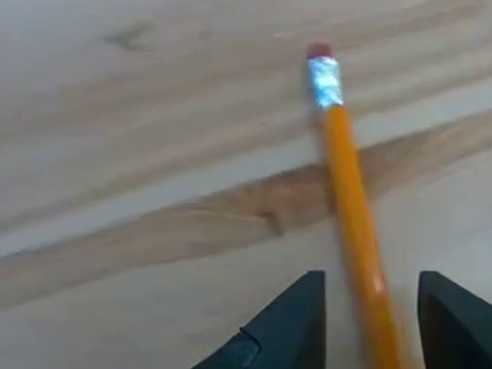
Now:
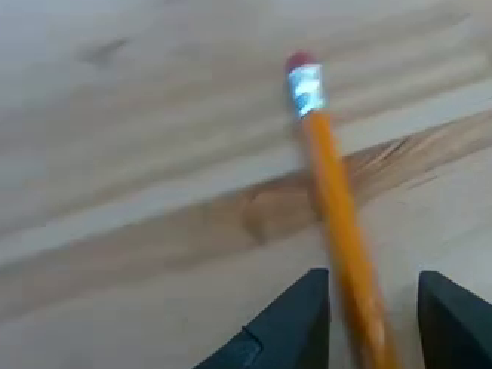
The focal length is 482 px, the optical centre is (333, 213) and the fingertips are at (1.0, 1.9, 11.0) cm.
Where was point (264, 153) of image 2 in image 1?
[283, 144]
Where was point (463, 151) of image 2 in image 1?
[478, 147]
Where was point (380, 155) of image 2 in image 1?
[396, 149]
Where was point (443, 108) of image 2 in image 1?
[461, 103]
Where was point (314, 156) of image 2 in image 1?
[330, 150]
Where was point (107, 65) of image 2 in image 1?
[131, 52]
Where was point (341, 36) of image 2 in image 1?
[361, 25]
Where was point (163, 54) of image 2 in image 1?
[185, 40]
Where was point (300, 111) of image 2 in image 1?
[318, 104]
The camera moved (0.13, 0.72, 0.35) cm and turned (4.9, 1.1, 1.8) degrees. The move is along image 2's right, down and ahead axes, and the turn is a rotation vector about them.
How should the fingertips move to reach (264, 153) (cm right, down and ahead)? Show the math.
Same point in image 1: (283, 144)
Lens distortion: small
Without the rotation = (283, 144) rotated by (-4.9, -1.1, -1.8) degrees = (273, 187)
Disparity in y = 187 − 153 = 34 px
Pixels from centre = 187 − 213 = -26 px
Depth = (focal length × move down − pixels from centre × move ahead) / disparity = (482 × 0.72 − (-26) × 0.35) / 34 = (347.04 − (-9.1)) / 34 = 356.14 / 34 = 10.5 cm
Right of the camera = (x − centre x) × depth / focal length = (264 − 333) × 10.5 / 482 = -1.5 cm
Down from the camera = (y − centre y) × depth / focal length = (153 − 213) × 10.5 / 482 = -1.3 cm
From the fingertips = (right, down, depth) − fingertips = (-1.5, -1.3, 10.5) − (1.0, 1.9, 11.0) = (-2.5, -3.2, -0.5) cm
Would closing now pinch that exact spot? no
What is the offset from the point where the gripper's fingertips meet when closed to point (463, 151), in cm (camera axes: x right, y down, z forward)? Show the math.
Same point in image 1: (478, 147)
Lens distortion: small
Without the rotation = (478, 147) rotated by (-4.9, -1.1, -1.8) degrees = (465, 185)
Disparity in y = 185 − 151 = 34 px
Pixels from centre = 185 − 213 = -28 px
Depth = (focal length × move down − pixels from centre × move ahead) / disparity = (482 × 0.72 − (-28) × 0.35) / 34 = (347.04 − (-9.8)) / 34 = 356.84 / 34 = 10.5 cm
Right of the camera = (x − centre x) × depth / focal length = (463 − 333) × 10.5 / 482 = 2.8 cm
Down from the camera = (y − centre y) × depth / focal length = (151 − 213) × 10.5 / 482 = -1.4 cm
From the fingertips = (right, down, depth) − fingertips = (2.8, -1.4, 10.5) − (1.0, 1.9, 11.0) = (1.8, -3.3, -0.5) cm
Would closing now pinch that exact spot? no
